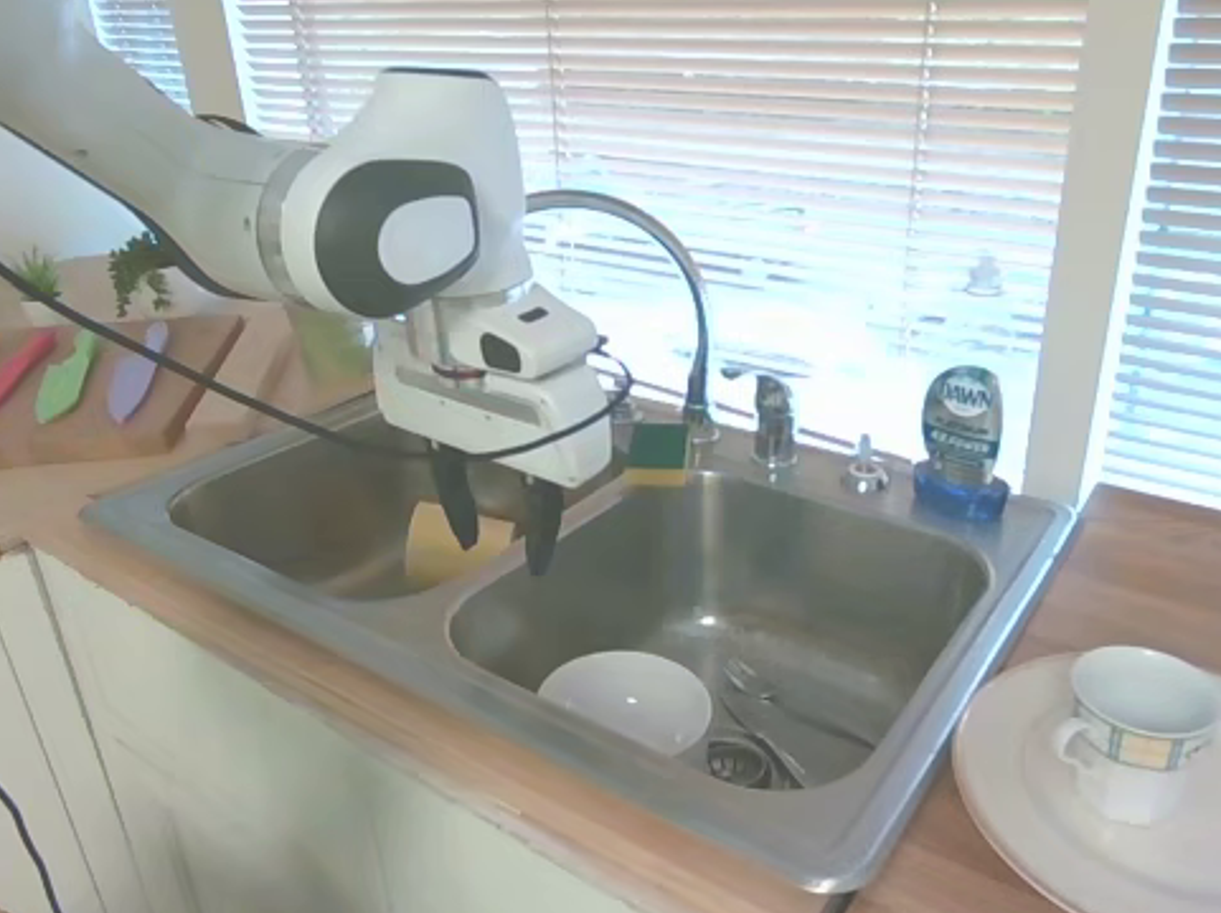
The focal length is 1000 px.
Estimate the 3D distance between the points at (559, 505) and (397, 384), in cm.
14.9
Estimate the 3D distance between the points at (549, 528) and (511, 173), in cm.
24.4
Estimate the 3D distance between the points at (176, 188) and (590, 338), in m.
0.249
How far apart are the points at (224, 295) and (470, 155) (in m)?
0.174
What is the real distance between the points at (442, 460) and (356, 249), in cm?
24.6
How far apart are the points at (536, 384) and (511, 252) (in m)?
0.085
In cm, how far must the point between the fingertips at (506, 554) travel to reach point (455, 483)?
6.6
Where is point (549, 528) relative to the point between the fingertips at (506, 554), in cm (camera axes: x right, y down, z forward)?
3.8, -2.3, -5.0
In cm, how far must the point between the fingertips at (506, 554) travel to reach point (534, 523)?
6.9
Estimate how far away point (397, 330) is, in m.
0.710
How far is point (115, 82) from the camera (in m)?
0.502
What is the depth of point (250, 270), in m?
0.553
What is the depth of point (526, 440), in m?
0.655
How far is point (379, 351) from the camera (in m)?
0.718
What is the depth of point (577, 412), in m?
0.628
